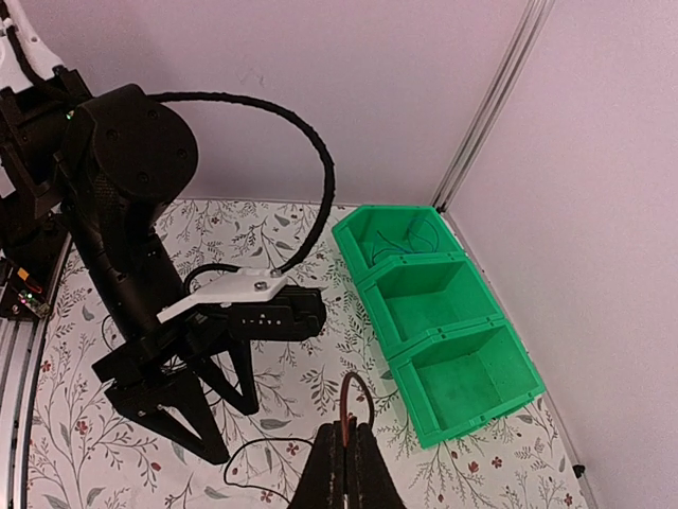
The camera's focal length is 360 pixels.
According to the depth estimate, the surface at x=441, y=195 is 79.8 cm from the camera.
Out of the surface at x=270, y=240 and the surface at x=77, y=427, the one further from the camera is the surface at x=270, y=240.
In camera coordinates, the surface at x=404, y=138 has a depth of 67.5 cm.
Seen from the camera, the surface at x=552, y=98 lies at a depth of 50.9 cm.
